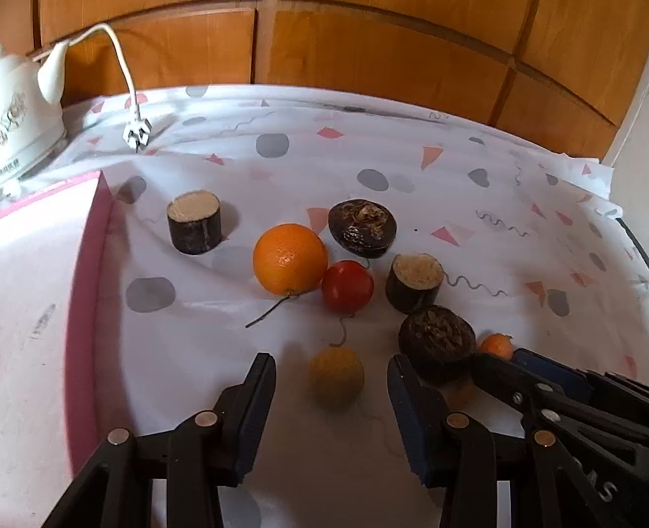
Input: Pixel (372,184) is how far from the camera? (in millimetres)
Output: ~272mm
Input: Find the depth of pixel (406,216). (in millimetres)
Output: ~248mm
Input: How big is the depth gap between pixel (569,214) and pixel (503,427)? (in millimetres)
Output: ~200mm
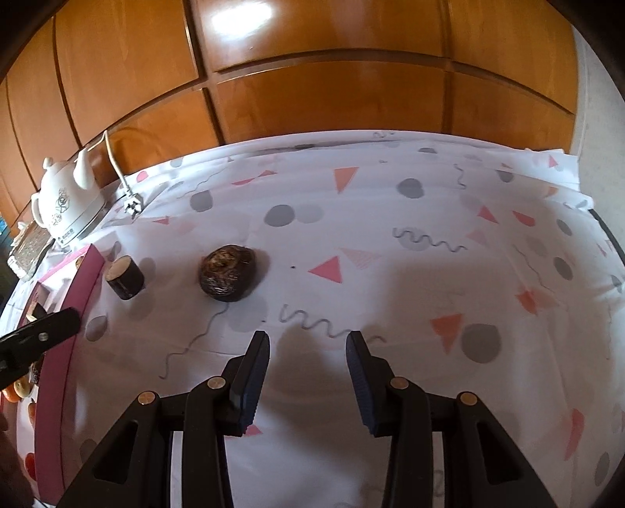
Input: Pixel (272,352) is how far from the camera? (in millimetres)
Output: ~139mm
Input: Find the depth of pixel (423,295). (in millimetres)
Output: ~151mm
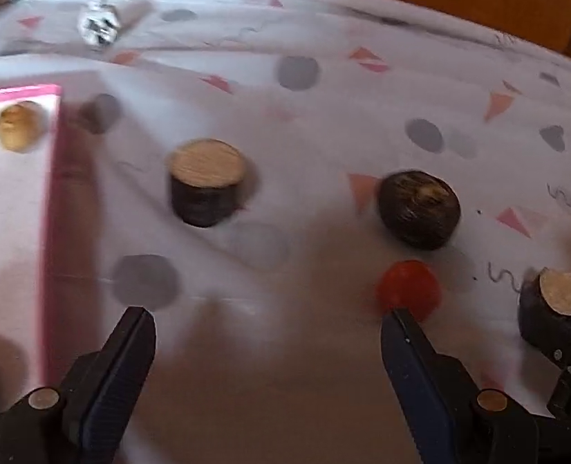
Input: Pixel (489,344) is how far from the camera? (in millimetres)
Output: ~188mm
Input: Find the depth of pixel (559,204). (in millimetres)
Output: ~271mm
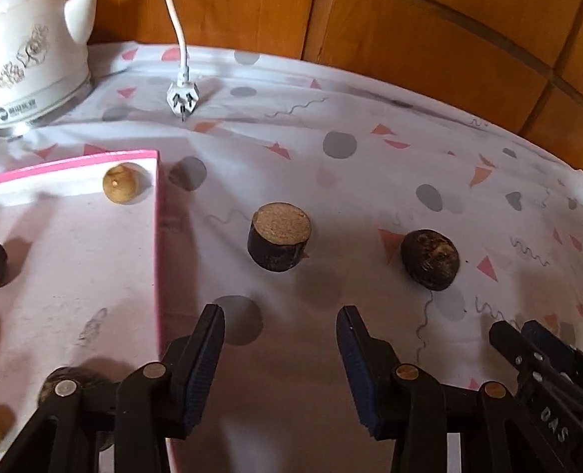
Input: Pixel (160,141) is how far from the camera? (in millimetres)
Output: ~219mm
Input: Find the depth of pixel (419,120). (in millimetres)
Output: ~345mm
